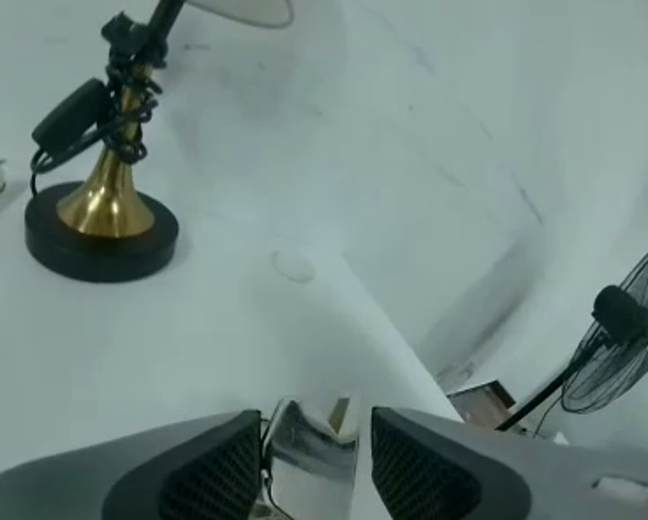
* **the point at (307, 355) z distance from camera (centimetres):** 23.4
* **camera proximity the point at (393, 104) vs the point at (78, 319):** point at (78, 319)
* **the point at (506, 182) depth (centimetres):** 51.2
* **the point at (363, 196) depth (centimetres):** 40.1
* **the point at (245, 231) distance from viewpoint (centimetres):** 33.9
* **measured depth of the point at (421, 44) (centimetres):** 29.5
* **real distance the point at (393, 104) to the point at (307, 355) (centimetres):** 33.7
